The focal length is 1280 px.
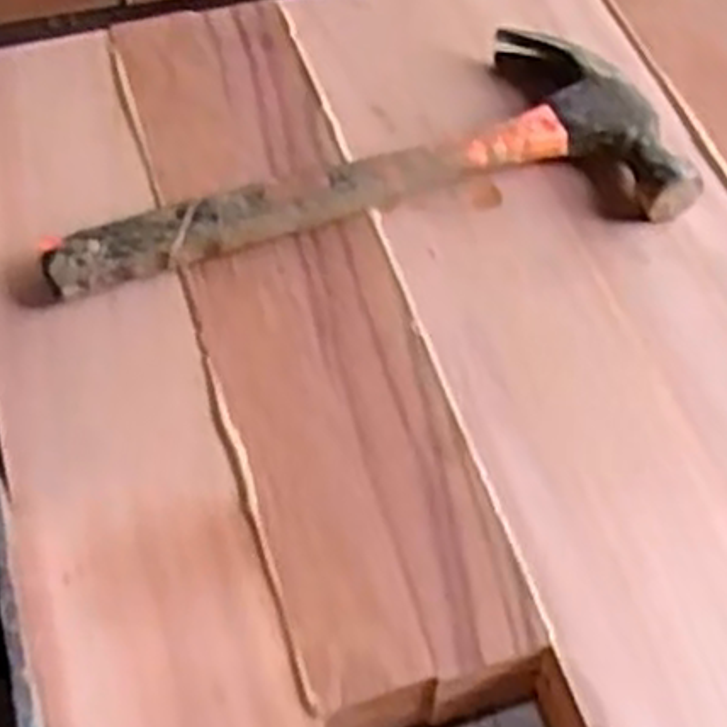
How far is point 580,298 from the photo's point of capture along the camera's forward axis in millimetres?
584

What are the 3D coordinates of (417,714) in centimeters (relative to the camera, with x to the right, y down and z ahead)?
(2.1, 13.1, 51.0)

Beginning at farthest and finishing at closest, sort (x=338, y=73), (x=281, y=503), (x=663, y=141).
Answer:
(x=338, y=73)
(x=663, y=141)
(x=281, y=503)

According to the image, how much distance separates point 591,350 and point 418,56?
0.667ft

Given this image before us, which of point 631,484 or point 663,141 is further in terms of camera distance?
point 663,141

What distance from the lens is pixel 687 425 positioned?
550 millimetres

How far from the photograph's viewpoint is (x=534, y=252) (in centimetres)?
59.9

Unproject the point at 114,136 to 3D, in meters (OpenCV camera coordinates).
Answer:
(-0.125, -0.114, 0.639)

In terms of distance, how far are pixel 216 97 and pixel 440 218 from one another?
143 mm

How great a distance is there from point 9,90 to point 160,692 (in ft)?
1.074

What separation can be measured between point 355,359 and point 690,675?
0.187 metres

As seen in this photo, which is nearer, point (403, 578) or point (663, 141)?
point (403, 578)

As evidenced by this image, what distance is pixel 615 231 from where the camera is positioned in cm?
60.4

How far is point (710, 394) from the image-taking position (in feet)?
1.832

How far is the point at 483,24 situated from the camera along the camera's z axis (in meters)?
0.681

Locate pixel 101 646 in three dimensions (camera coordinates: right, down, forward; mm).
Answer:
(-95, 102, 492)

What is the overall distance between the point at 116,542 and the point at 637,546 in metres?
0.204

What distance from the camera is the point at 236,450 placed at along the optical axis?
21.46 inches

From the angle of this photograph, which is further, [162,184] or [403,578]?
[162,184]

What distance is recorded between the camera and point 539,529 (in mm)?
523

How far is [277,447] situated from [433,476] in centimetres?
6.7

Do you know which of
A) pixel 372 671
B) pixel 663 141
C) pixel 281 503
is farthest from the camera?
pixel 663 141

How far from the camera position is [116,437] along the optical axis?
1.810 ft
